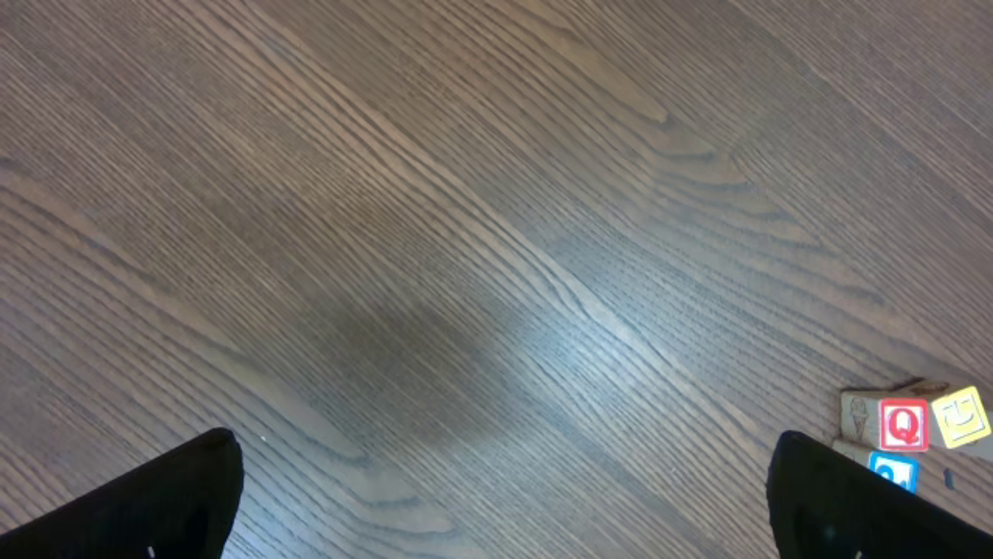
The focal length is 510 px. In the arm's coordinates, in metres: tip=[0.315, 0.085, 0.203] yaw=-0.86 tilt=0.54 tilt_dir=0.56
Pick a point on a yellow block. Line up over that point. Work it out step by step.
Yellow block: pixel (956, 409)
Going straight down, the gripper lands at: (464, 364)
Error right in the picture ~ 0.291 m
Error up in the picture ~ -0.024 m
Picture right, in the arm's axes = (cos(yaw), sin(yaw)) = (cos(-0.86), sin(-0.86)) = (0.652, -0.758)
Picture up, in the arm's axes = (-sin(yaw), cos(yaw)) = (0.758, 0.652)
Move = error right * picture right + error up * picture up = 0.291 * (0.652, -0.758) + (-0.024) * (0.758, 0.652) = (0.172, -0.236) m
Target = tip + move = (0.315, 0.085) + (0.172, -0.236) = (0.487, -0.151) m
Distance to move = sqrt(0.172**2 + (-0.236)**2) = 0.292 m
Lined up already (within 0.02 m)? 0.292 >= 0.02, so no
